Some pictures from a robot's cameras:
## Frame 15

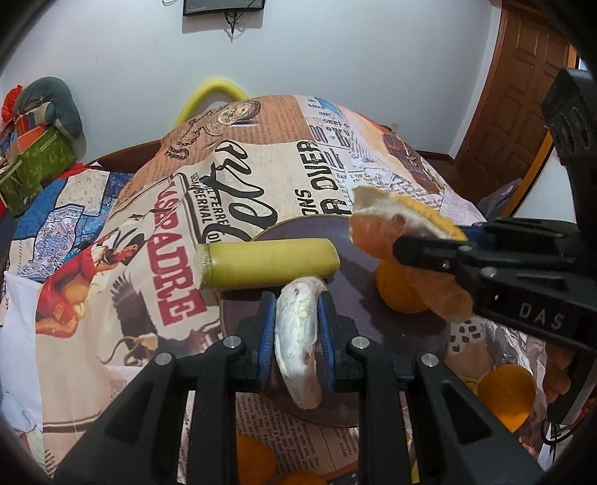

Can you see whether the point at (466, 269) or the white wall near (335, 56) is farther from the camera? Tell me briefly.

The white wall near (335, 56), by depth.

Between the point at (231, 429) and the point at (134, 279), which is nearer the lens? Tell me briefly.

The closer one is the point at (231, 429).

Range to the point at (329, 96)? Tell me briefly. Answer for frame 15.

48in, roughly.

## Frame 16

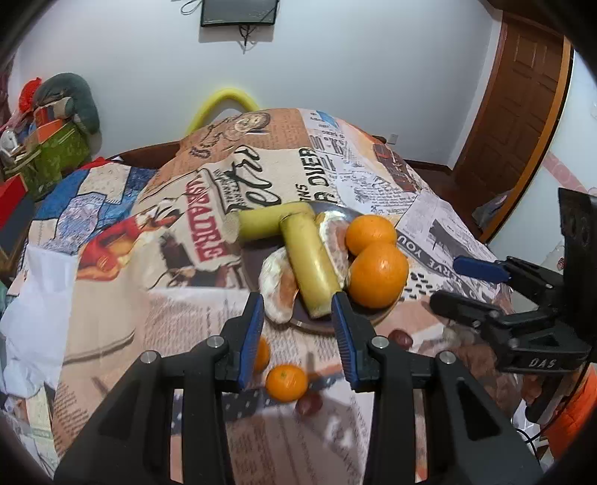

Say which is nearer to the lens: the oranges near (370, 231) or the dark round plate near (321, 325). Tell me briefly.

The dark round plate, I think.

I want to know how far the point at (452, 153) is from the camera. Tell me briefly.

Somewhere near 73in.

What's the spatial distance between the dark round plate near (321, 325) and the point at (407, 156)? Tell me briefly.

Approximately 81in.

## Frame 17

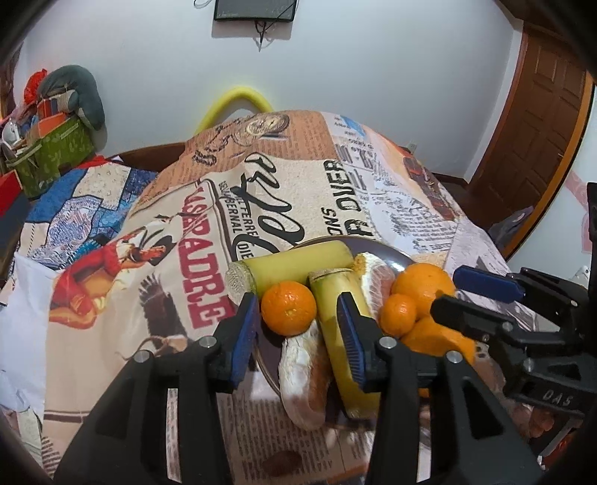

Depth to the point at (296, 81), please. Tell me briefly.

About 42in from the camera.

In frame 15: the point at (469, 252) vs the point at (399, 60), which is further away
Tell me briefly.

The point at (399, 60) is deeper.

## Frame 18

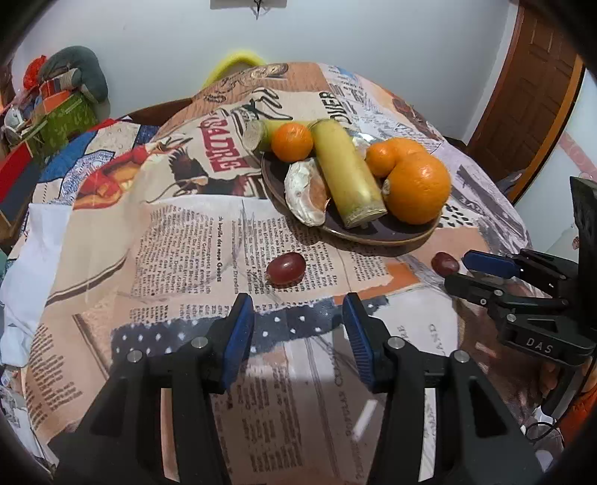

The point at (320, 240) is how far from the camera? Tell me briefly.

It's roughly 7in from the lens.

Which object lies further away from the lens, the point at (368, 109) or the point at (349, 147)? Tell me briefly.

The more distant is the point at (368, 109).

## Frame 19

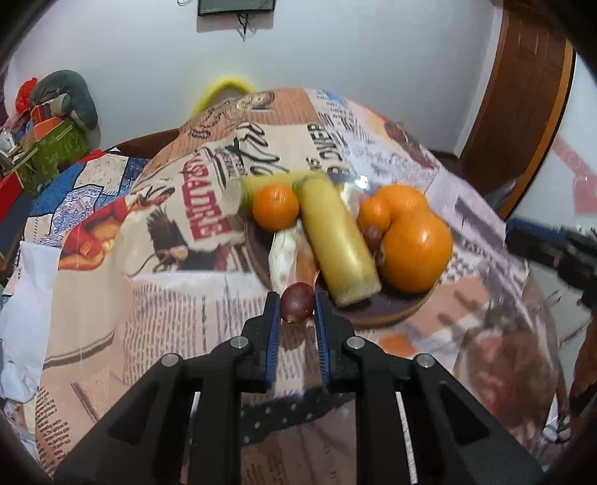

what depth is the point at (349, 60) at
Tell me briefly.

I'd estimate 42in.

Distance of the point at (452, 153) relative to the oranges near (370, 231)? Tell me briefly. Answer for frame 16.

Estimated: 94in.

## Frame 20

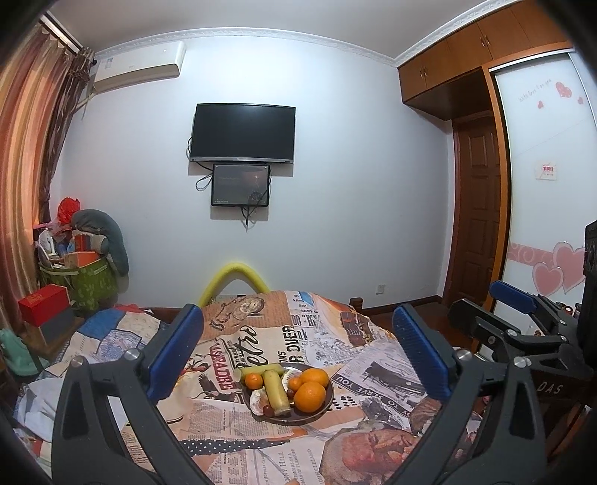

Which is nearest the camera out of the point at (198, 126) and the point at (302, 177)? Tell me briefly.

The point at (198, 126) is nearer the lens.

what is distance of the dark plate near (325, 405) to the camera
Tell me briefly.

About 15in from the camera.

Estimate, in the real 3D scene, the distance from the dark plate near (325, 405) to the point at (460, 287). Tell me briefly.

That's roughly 88in.

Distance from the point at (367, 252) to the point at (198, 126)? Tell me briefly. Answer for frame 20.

Estimated: 65in.

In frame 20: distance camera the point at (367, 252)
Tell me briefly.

It's about 75in away.

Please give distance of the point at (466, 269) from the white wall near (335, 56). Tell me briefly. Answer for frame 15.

Somewhere around 57in.

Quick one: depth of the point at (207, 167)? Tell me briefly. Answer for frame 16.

Somewhere near 17in.

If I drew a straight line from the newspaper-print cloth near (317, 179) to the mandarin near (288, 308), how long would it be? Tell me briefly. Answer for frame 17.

Around 10in, point to point.

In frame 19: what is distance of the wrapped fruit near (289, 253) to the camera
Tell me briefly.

6in from the camera.

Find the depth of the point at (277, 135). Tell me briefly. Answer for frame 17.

About 16in from the camera.

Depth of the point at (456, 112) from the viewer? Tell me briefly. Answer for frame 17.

Approximately 51in.

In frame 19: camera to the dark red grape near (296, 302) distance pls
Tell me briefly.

Around 5in.

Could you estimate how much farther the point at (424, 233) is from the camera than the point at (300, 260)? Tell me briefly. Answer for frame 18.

The gap is 1in.

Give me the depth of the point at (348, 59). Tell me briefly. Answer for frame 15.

Estimated at 41in.

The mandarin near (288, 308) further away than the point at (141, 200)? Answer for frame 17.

No.

